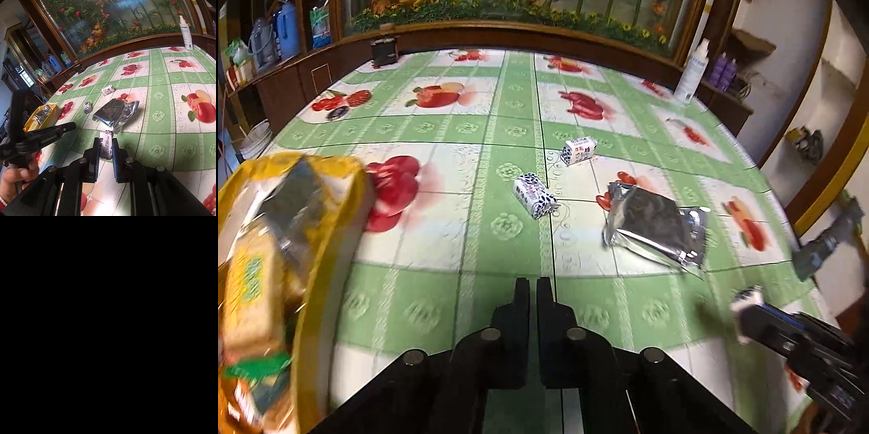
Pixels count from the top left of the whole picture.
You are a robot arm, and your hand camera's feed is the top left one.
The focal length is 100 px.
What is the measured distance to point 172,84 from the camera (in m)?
0.208

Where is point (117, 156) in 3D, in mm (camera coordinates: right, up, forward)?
(9, -43, 84)

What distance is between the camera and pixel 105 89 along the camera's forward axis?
280 mm

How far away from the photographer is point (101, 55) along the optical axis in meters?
1.218

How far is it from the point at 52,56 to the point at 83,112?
66.28 inches

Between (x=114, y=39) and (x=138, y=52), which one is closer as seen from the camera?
(x=138, y=52)

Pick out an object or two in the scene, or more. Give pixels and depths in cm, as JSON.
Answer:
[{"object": "yellow bag", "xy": [44, 114], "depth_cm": 30.3}, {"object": "white candy pack", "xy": [106, 145], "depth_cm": 11.1}]

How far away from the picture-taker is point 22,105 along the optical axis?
0.113 meters

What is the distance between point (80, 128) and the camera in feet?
0.788

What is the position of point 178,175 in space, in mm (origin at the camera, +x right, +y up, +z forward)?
(94, -85, 86)

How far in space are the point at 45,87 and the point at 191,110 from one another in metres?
2.414

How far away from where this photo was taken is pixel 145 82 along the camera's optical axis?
262 mm

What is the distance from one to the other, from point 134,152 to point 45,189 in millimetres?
133

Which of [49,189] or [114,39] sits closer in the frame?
[49,189]

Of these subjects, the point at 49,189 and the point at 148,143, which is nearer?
the point at 49,189

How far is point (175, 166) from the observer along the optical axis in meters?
0.098

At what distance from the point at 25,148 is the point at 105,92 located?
0.774ft

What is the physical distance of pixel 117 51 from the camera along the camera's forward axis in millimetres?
1108
